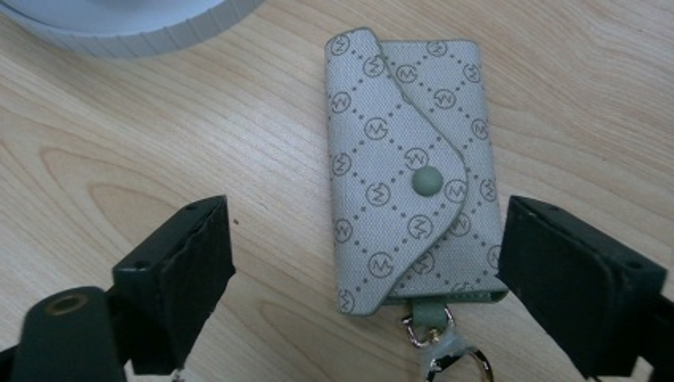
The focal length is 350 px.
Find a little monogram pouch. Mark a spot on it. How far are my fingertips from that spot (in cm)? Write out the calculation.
Where the fingertips would meet: pixel (363, 210), depth ≈ 11.2 cm
Little monogram pouch: pixel (417, 218), depth ≈ 11.9 cm
Forward = object depth - fingertip depth = 11.9 - 11.2 = 0.7 cm
Right of the fingertips ≈ 1.9 cm
Down from the fingertips ≈ 0.3 cm
Distance = √(forward² + right² + down²) = √(0.7² + 1.9² + 0.3²) = 2.0 cm
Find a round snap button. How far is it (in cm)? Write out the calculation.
Pixel: (426, 179)
Edges: (413, 188), (441, 174)
Span in the image = √((441 - 413)² + (188 - 174)²) = 31 px
Actual span ≈ 1.1 cm
Distance = focal length × actual span / span in the image = 350 × 1.1 / 31 = 12.4 cm
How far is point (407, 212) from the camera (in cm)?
12.0
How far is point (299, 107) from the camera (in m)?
0.153
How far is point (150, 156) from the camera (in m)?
0.150
